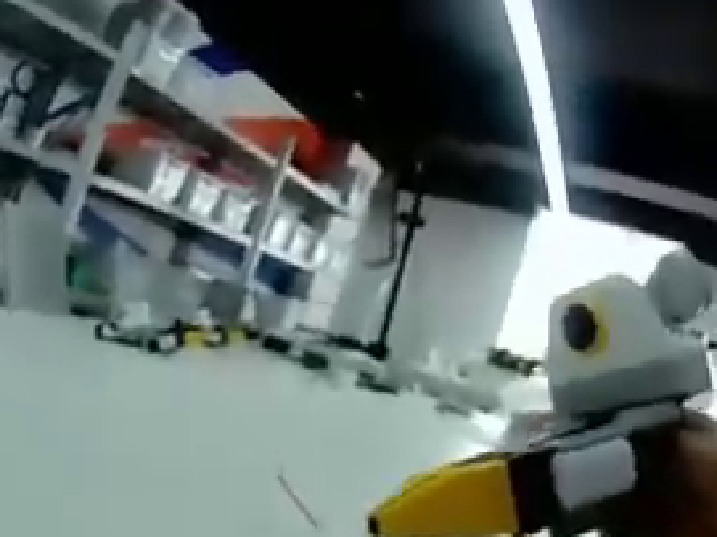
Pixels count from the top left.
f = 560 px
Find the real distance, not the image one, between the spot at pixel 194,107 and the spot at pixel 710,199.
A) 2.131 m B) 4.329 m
B
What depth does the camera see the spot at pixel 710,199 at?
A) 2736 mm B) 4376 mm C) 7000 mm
B
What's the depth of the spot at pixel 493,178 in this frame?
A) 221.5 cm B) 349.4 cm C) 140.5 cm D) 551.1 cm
D
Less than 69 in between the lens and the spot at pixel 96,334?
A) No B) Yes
B
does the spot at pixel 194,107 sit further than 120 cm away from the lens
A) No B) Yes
B
